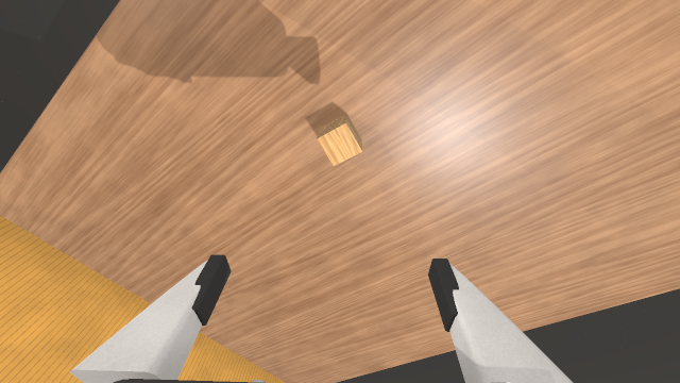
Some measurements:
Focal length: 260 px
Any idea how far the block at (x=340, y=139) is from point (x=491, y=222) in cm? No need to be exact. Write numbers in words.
twenty-five centimetres
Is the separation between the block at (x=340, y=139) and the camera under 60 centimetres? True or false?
true
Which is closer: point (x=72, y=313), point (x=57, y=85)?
point (x=72, y=313)
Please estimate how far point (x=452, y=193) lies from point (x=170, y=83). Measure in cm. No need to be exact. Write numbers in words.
thirty-five centimetres
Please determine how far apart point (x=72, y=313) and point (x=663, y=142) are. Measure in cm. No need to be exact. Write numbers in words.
eighty-three centimetres
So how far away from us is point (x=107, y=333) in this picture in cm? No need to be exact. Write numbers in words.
forty-three centimetres
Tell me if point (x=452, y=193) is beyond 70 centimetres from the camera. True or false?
false
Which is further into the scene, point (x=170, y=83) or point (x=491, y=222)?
point (x=491, y=222)
